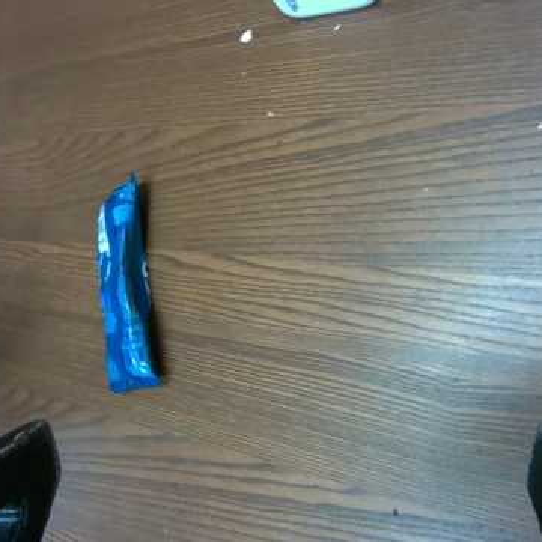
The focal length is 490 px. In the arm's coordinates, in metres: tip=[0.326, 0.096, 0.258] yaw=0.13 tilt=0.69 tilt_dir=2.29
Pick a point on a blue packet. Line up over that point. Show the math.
Blue packet: at (125, 292)
Spot straight below the gripper: (455, 367)
Offset right in the picture ≈ -0.272 m
Offset up in the picture ≈ 0.058 m
Picture right, in the arm's axes = (cos(yaw), sin(yaw)) = (cos(0.13), sin(0.13)) = (0.992, 0.130)
Picture up, in the arm's axes = (-sin(yaw), cos(yaw)) = (-0.130, 0.992)
Move = offset right × picture right + offset up × picture up = -0.272 × (0.992, 0.130) + 0.058 × (-0.130, 0.992) = (-0.277, 0.022) m
Target = tip + move = (0.326, 0.096) + (-0.277, 0.022) = (0.049, 0.118) m
Length of the move = √((-0.277)² + 0.022²) = 0.278 m
Lined up before the move (within 0.02 m)? 0.278 ≥ 0.02, so no
